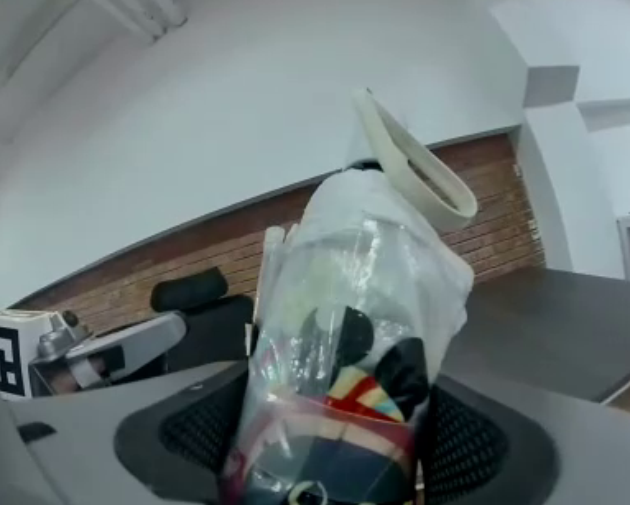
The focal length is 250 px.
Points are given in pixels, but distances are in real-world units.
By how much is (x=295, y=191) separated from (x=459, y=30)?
4.460 ft

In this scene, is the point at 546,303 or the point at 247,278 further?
the point at 247,278

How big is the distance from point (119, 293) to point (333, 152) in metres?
1.68

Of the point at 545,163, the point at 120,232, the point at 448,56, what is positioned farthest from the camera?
the point at 120,232

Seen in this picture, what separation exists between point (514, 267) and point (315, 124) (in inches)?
50.78

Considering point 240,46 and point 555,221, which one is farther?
point 240,46

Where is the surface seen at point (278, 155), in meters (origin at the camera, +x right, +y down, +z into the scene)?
(-0.180, -0.471, 1.156)

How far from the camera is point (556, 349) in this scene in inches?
15.57

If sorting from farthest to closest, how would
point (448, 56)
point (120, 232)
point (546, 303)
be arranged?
point (120, 232) → point (448, 56) → point (546, 303)

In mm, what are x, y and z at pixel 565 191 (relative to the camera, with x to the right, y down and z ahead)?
(1238, -295, 871)

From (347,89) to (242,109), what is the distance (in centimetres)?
55.9

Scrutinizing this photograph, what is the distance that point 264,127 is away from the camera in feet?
3.83

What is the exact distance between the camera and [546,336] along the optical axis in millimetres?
458

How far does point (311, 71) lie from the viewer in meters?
1.13

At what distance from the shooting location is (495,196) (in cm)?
111.5

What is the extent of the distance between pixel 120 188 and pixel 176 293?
84.1cm

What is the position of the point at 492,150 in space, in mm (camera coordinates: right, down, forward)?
(974, -562, 1111)

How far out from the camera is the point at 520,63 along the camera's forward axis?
762 mm

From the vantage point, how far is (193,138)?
4.041 ft

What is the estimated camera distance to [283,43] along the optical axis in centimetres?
114.9

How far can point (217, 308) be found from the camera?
114.0 centimetres

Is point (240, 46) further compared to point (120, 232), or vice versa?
point (120, 232)

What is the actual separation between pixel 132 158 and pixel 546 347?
2.04 metres
